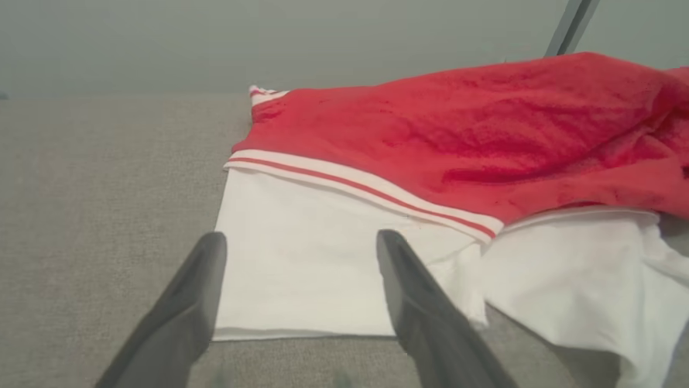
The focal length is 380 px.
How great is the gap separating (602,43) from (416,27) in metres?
0.387

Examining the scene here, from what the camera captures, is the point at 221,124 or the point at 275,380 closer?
the point at 275,380

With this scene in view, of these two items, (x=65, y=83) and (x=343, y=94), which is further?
(x=65, y=83)

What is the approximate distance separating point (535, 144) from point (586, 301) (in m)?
0.104

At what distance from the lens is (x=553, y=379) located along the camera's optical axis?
159 millimetres

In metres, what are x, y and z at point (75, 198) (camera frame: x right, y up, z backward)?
(-0.152, -0.002, -0.201)

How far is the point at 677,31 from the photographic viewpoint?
79.2cm

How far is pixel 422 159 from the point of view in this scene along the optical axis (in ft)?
0.748

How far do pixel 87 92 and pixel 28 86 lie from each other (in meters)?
0.088

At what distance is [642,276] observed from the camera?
0.190 metres

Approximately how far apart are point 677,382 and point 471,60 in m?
0.648

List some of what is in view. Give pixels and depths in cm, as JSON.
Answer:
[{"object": "garment", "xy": [478, 128], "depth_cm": 23.7}]

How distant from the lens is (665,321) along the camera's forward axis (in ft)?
0.609

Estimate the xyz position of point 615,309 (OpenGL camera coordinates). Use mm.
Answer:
(111, -48, -161)

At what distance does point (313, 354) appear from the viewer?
0.494ft

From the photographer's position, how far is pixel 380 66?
2.266ft

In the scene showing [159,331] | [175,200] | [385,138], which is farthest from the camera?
[385,138]

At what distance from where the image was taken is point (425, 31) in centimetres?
66.9
